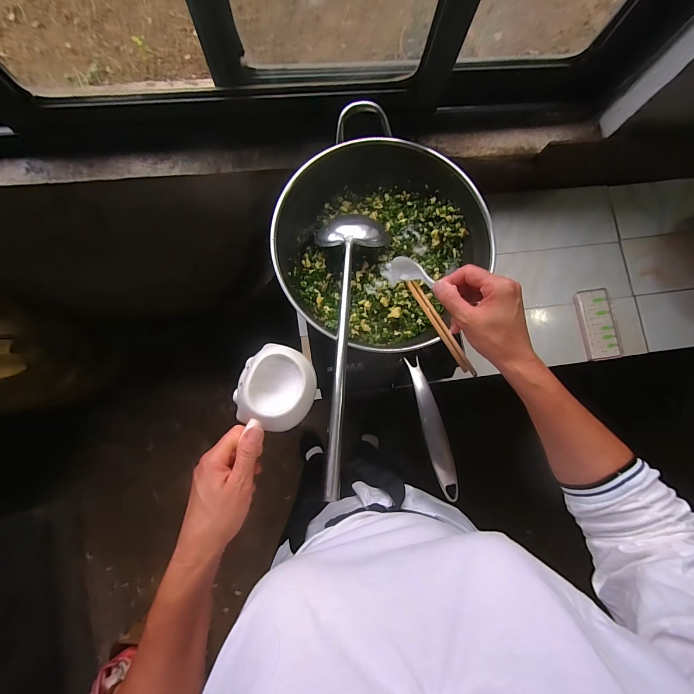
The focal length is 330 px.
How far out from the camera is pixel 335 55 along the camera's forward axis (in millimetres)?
1632

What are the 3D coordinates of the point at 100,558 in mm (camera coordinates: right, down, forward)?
(-924, 790, 1222)

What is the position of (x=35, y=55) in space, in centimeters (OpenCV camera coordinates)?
(-143.8, -134.9, 150.9)

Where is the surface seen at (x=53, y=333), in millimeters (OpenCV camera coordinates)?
(-894, -40, 994)

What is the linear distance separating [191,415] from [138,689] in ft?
3.755

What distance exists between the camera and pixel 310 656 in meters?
0.201

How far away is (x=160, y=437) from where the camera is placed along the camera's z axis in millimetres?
1300

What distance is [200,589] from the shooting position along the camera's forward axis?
0.299m

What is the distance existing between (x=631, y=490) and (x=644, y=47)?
771 mm

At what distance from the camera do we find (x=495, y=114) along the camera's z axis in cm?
65.4

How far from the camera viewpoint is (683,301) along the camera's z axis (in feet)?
2.656

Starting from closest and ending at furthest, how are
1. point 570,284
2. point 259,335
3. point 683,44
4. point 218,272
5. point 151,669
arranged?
point 151,669 < point 683,44 < point 570,284 < point 218,272 < point 259,335

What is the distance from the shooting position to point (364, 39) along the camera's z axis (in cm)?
163.0

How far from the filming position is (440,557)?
25.7cm

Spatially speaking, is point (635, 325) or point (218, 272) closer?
point (635, 325)

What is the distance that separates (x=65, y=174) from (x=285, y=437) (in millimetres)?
1082

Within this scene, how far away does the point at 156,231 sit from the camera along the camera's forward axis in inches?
33.18

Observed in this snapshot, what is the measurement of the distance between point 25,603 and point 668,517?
161.8 cm

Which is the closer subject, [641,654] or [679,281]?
[641,654]

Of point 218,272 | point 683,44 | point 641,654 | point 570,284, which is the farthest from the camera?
point 218,272

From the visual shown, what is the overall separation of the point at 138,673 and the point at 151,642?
0.025m

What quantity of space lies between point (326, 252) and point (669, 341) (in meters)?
0.888

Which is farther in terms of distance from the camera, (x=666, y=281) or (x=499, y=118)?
(x=666, y=281)
